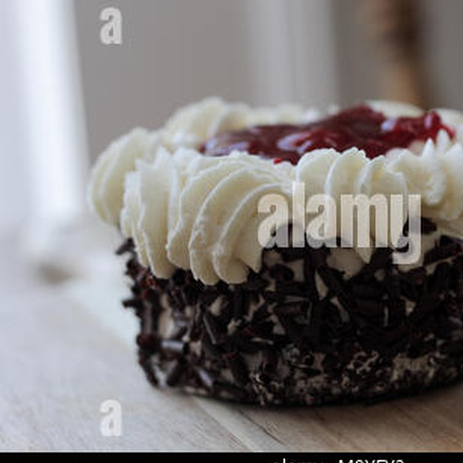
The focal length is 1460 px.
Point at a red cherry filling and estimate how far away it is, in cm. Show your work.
Position in the image: (331, 136)
Edges: (201, 148), (448, 127)
Span in pixels = √((448 − 201)² + (148 − 127)²) = 248 px
Actual span ≈ 6.5 cm
Depth = focal length × actual span / span in pixels = 1460 × 6.5 / 248 = 38.3 cm
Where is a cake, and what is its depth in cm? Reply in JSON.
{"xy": [314, 285], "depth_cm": 34.8}
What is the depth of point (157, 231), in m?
0.353
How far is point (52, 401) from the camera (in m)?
0.382
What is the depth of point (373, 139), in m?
0.378
